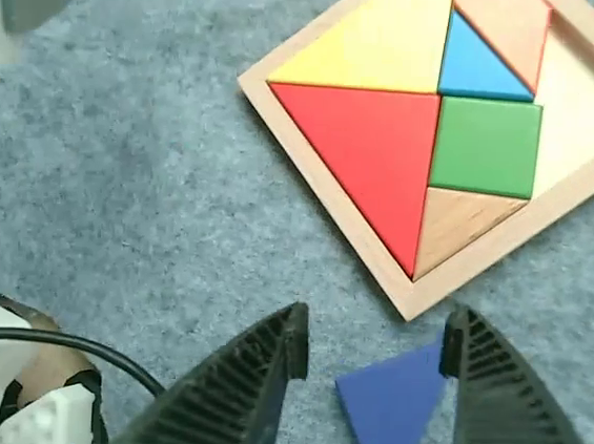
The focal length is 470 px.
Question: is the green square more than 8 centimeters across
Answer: Nope.

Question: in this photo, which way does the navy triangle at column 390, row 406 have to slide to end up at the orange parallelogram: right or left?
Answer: Right.

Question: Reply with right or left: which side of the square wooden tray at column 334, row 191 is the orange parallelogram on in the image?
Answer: Right.

